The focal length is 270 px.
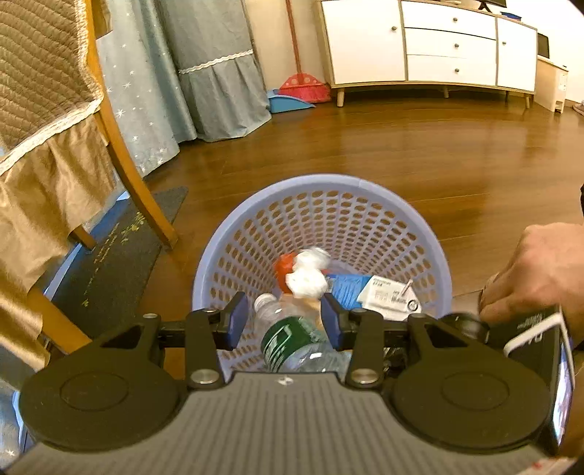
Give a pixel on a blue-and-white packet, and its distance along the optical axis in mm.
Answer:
(368, 291), 248 mm

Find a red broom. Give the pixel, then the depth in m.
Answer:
[304, 85], 1.303 m

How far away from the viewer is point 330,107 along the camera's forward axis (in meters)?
1.279

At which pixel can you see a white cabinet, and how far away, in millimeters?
(426, 48), 997 millimeters

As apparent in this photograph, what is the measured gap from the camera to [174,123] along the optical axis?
44.64 inches

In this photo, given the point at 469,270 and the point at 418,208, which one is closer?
the point at 469,270

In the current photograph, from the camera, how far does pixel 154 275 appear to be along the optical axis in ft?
1.963

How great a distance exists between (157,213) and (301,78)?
44.76 inches

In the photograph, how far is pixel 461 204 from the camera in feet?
1.947

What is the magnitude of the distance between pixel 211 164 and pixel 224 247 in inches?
32.36

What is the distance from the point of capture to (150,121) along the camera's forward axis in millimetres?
973

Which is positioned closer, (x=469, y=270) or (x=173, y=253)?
(x=469, y=270)

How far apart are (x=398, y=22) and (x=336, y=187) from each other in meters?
1.240

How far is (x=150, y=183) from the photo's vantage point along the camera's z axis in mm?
991

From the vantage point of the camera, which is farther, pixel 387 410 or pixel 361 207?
pixel 361 207

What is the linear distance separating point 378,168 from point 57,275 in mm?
1052

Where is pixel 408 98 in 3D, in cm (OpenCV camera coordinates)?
(65.9, -72.2, 126.0)

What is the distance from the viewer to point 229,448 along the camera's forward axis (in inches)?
1.48

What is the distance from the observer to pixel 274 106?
1.316 m

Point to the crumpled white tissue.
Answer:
[306, 281]

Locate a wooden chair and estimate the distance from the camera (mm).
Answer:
(120, 146), 465 mm

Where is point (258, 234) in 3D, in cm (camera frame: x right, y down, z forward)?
(-3.0, 0.3, 29.2)

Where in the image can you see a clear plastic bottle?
(288,339)
